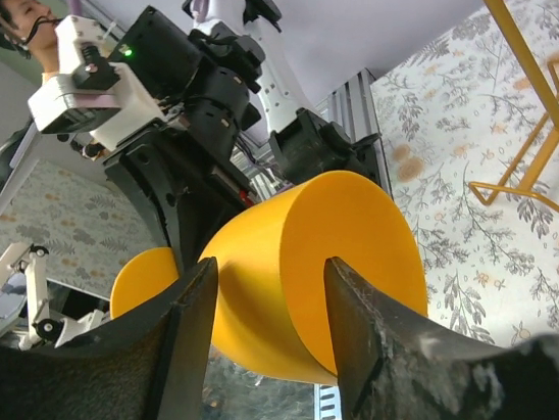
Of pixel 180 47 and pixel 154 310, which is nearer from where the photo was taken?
pixel 154 310

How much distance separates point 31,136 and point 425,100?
1.998 ft

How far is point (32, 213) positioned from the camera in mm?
2048

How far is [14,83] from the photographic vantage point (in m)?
2.24

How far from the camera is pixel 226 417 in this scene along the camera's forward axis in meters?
0.52

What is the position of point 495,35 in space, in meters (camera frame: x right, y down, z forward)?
(0.303, -0.245, 0.561)

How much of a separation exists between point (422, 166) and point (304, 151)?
0.532ft

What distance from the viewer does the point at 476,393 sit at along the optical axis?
45 millimetres

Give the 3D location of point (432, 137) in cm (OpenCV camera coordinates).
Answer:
(20.4, -9.7, 53.7)

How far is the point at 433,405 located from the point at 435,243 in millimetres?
416

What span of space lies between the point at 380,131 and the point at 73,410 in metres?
0.62

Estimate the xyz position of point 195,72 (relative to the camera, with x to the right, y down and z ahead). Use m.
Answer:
(-0.069, -0.113, 0.325)

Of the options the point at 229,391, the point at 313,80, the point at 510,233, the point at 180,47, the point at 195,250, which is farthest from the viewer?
the point at 313,80

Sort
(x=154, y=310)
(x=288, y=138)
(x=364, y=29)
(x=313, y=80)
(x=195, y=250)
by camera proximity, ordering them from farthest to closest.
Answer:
1. (x=313, y=80)
2. (x=364, y=29)
3. (x=288, y=138)
4. (x=195, y=250)
5. (x=154, y=310)

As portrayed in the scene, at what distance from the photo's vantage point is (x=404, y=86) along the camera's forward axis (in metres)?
0.65

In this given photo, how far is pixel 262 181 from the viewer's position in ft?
2.65

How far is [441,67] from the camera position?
1.986 ft

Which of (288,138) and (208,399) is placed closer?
(288,138)

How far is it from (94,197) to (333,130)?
2.22 meters

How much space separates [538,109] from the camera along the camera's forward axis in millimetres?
444

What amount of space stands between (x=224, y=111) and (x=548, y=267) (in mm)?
309

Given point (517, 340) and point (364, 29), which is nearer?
point (517, 340)

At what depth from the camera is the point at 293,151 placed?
485 millimetres
